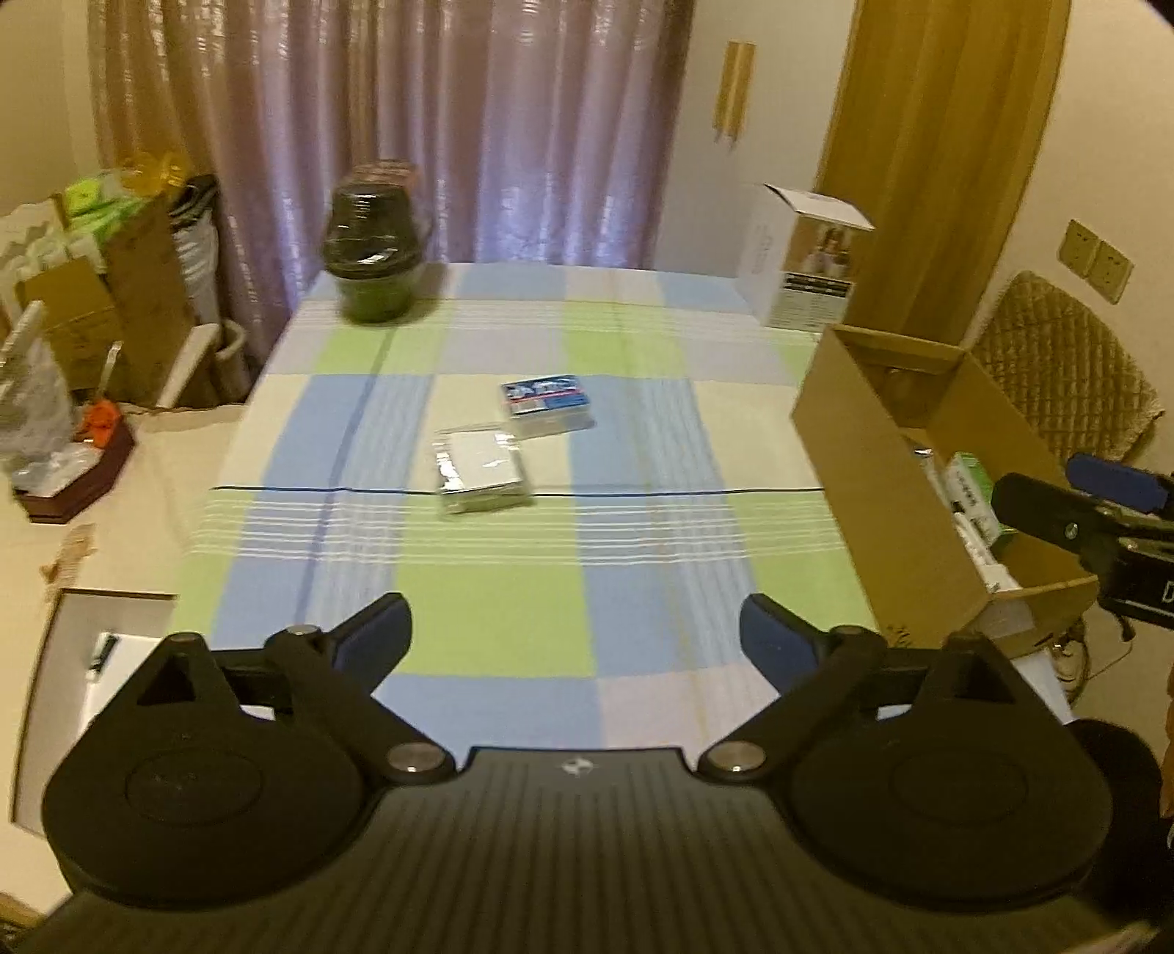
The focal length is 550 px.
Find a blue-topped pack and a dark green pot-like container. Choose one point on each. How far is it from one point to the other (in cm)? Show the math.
Blue-topped pack: pixel (547, 408), depth ≈ 51.5 cm
Dark green pot-like container: pixel (371, 254), depth ≈ 55.6 cm
Offset across the image ≈ 27.7 cm
Depth offset = 55.6 - 51.5 = 4.1 cm
Straight-line distance = sqrt(offset across the image^2 + depth offset^2) = sqrt(27.7^2 + 4.1^2) = 28.0 cm
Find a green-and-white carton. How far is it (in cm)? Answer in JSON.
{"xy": [976, 500], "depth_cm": 45.6}
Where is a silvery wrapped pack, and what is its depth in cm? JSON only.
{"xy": [481, 472], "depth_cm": 44.9}
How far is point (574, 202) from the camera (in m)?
1.513
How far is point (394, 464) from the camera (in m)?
0.484
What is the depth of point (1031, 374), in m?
0.734
